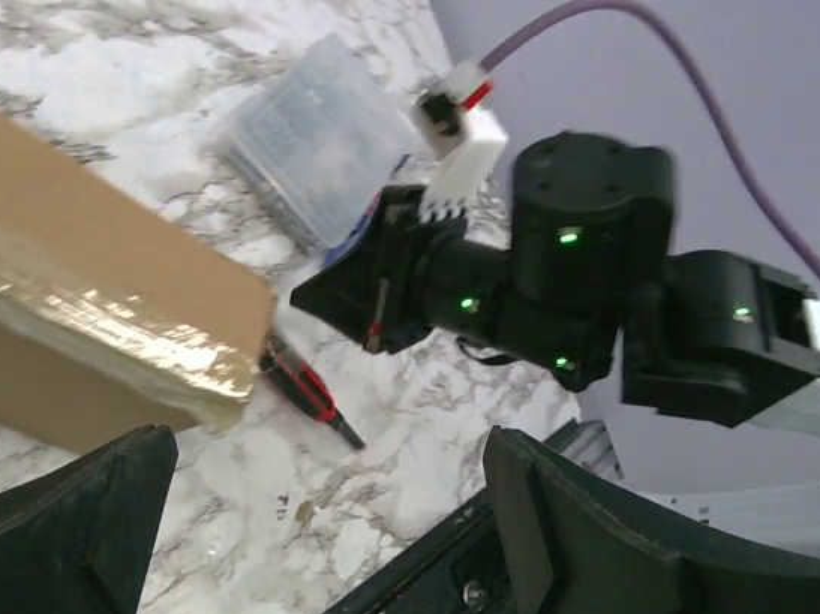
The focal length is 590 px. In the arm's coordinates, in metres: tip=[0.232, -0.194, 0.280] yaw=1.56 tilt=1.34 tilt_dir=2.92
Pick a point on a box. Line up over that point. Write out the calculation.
Box: pixel (41, 306)
Where the gripper would land: (32, 528)
Gap right in the picture ≈ -0.055 m
Gap up in the picture ≈ 0.052 m
Picture right, in the arm's axes = (cos(yaw), sin(yaw)) = (cos(1.56), sin(1.56)) = (0.011, 1.000)
Picture up, in the arm's axes = (-sin(yaw), cos(yaw)) = (-1.000, 0.011)
Move = gap right × picture right + gap up × picture up = -0.055 × (0.011, 1.000) + 0.052 × (-1.000, 0.011) = (-0.053, -0.054) m
Goal = tip + move = (0.232, -0.194) + (-0.053, -0.054) = (0.179, -0.248) m
Distance to move = √((-0.053)² + (-0.054)²) = 0.076 m
Already lined up (within 0.02 m)? 0.076 ≥ 0.02, so no
